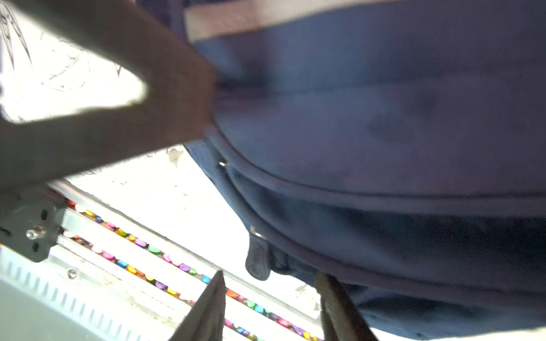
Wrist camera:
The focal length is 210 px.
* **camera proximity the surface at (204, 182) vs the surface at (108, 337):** The surface at (204, 182)
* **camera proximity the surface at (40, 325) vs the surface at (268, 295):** The surface at (268, 295)
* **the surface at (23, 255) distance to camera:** 0.214 m
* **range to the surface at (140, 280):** 0.218 m
